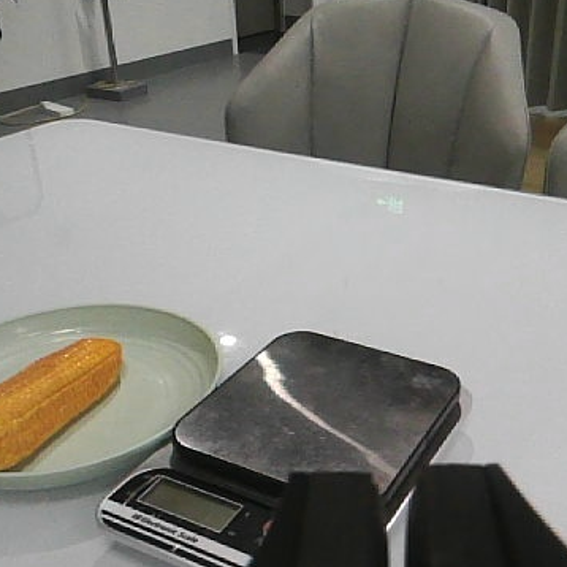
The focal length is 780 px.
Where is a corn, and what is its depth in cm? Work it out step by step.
Location: (8, 420)
Edges: (16, 374), (53, 434)
Apparent size = √((53 - 16)² + (434 - 374)²) = 70 px
Real size ≈ 4.3 cm
Depth = focal length · real size / apparent size = 780 · 4.3 / 70 = 47.9 cm
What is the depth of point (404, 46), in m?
1.24
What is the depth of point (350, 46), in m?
1.25
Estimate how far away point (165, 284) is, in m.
0.69
